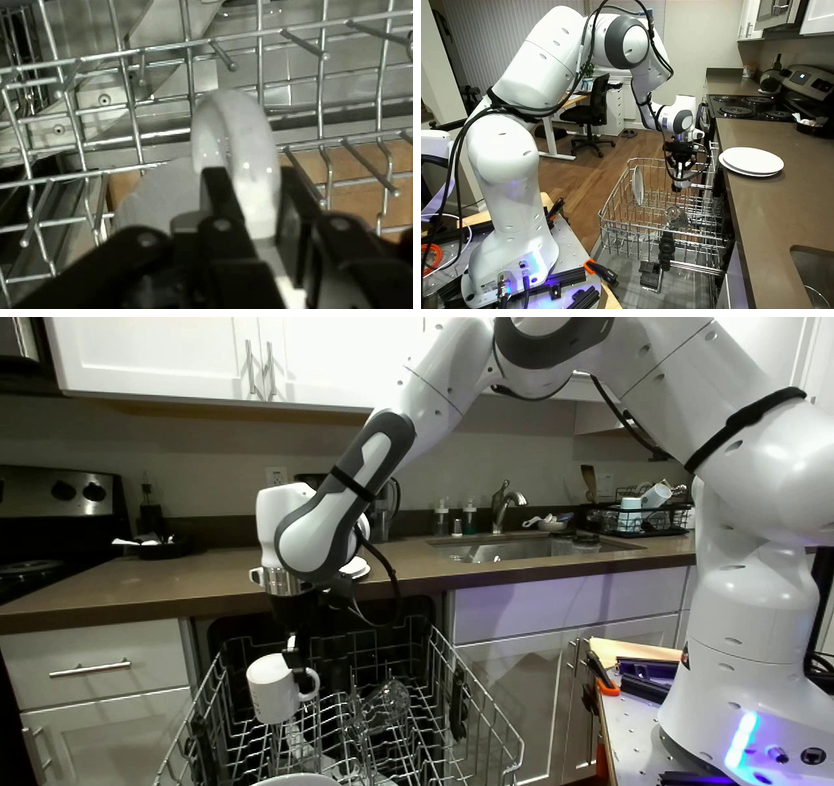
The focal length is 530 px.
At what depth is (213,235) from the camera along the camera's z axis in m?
0.124

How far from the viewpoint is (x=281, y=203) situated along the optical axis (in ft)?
0.538

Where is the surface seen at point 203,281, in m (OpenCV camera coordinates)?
(-0.001, 0.025, 0.106)

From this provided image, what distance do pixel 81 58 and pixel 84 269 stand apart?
24.5cm

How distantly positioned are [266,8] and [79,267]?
690 millimetres

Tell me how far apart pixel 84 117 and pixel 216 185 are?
253 mm

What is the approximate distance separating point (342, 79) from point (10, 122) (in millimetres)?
560

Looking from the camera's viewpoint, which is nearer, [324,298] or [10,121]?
[324,298]

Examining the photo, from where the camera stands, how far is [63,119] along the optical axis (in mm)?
388

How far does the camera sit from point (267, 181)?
16.1cm

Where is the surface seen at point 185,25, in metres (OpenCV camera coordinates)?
(-0.014, -0.084, 0.345)

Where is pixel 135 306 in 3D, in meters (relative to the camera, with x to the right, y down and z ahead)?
(-0.016, 0.034, 0.118)

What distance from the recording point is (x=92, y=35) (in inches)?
29.43

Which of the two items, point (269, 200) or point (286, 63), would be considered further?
point (286, 63)

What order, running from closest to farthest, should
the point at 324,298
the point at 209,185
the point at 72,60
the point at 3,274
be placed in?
the point at 324,298 < the point at 209,185 < the point at 72,60 < the point at 3,274

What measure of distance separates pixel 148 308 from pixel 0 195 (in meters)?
0.320

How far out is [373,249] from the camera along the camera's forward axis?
12.3 cm

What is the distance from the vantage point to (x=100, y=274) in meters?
0.106

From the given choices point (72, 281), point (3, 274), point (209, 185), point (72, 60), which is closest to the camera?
point (72, 281)

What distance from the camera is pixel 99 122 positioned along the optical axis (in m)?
0.390

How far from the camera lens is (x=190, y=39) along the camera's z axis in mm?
343

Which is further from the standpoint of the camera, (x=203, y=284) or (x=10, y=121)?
(x=10, y=121)

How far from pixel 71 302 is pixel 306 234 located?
0.226ft
